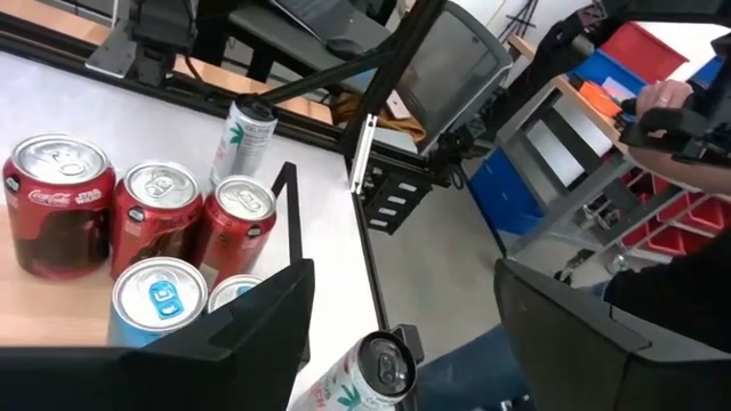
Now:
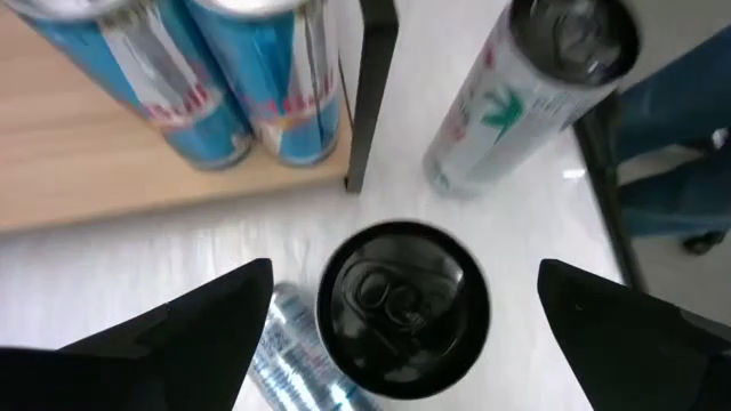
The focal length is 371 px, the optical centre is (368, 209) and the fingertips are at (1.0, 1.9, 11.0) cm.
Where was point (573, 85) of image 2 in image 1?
[385, 395]
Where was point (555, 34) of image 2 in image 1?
[379, 365]
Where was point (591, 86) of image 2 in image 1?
[393, 395]
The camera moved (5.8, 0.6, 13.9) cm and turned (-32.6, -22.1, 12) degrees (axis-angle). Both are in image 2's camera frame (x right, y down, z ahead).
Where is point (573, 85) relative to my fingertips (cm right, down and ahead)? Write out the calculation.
Match in image 1: (385, 395)
Lens distortion: too large to triangulate
Depth by eye ≈ 13.8 cm
Right of the camera = (x - centre x) * depth / focal length = (573 - 368) * 13.8 / 371 = 7.6 cm
Down from the camera = (y - centre y) * depth / focal length = (85 - 209) * 13.8 / 371 = -4.6 cm
Offset = (right, down, depth) - fingertips = (7.6, -4.6, 13.8) - (1.0, 1.9, 11.0) = (6.6, -6.5, 2.8) cm
Would closing now pinch that exact spot? no
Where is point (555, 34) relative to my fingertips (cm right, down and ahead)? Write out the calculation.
Match in image 1: (379, 365)
Lens distortion: small
Without the rotation = (379, 365) rotated by (32.6, 22.1, -12) degrees = (540, 126)
Disparity in y = 126 - 34 = 92 px
Pixels from centre = 126 - 209 = -83 px
Depth = (focal length * move down - pixels from centre * move ahead) / disparity = (371 * 0.6 - (-83) * 13.9) / 92 = (222.6 - (-1153.7)) / 92 = 1376.3 / 92 = 15.0 cm
Right of the camera = (x - centre x) * depth / focal length = (555 - 368) * 15.0 / 371 = 7.6 cm
Down from the camera = (y - centre y) * depth / focal length = (34 - 209) * 15.0 / 371 = -7.1 cm
Offset = (right, down, depth) - fingertips = (7.6, -7.1, 15.0) - (1.0, 1.9, 11.0) = (6.6, -9.0, 4.0) cm
Would closing now pinch that exact spot? no
